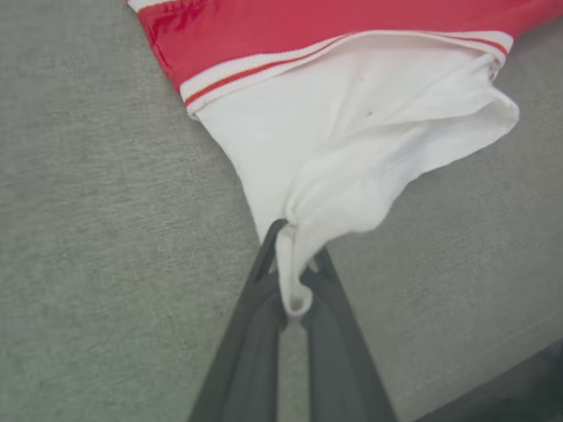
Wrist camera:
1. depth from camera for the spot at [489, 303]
17.4 centimetres
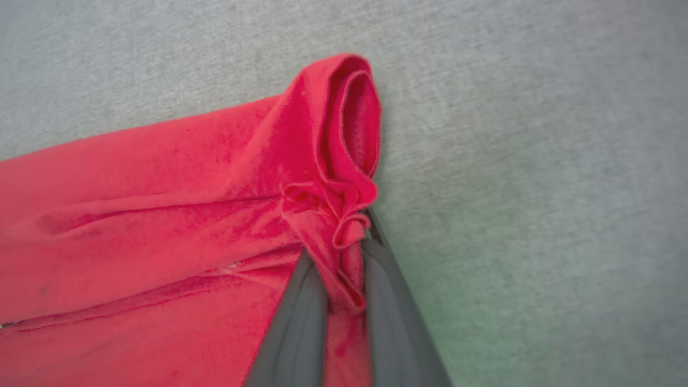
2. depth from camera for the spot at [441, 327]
9.7 centimetres
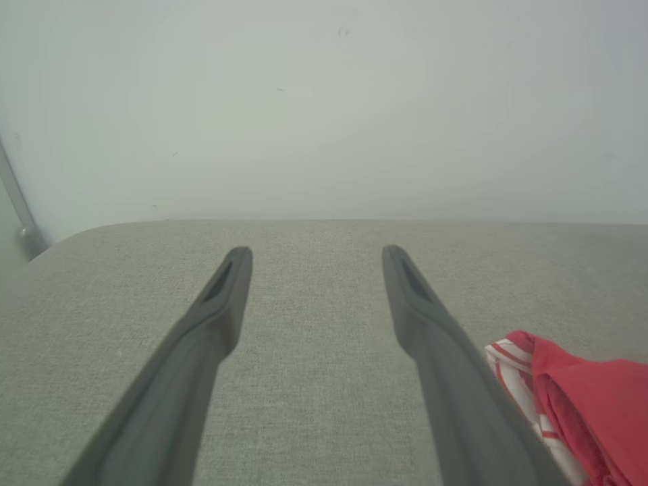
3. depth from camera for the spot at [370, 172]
63.8 centimetres
